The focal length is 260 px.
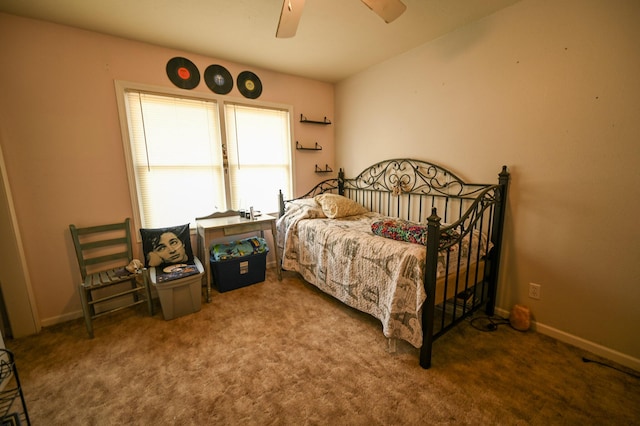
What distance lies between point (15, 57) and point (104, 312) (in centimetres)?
206

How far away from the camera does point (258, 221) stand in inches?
107

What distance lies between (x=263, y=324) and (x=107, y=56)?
2.66m

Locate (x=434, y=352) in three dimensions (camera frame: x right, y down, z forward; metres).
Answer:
(0.79, 0.96, 1.76)

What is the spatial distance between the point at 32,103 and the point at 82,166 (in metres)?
0.53

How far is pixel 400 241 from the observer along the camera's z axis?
1.91 metres

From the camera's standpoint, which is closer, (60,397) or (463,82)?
(60,397)

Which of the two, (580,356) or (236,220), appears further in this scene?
(236,220)

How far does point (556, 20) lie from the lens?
171 centimetres

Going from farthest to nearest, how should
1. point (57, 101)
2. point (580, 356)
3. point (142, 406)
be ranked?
1. point (57, 101)
2. point (580, 356)
3. point (142, 406)

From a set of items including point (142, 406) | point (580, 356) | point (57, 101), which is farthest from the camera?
point (57, 101)

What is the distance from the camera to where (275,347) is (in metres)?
1.84

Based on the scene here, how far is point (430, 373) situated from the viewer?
62.0 inches

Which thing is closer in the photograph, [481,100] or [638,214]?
[638,214]

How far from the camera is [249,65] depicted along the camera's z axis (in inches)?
115

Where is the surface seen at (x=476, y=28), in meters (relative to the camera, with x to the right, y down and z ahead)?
(1.27, -1.50, 2.09)

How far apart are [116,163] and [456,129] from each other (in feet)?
10.2

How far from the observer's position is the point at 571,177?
68.6 inches

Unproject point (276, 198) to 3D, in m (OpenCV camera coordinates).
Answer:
(-0.57, -0.19, 3.37)

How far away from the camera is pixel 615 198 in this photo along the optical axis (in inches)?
63.0

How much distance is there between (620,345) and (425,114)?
221 cm

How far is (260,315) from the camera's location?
225 centimetres

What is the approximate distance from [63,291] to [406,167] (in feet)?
11.2
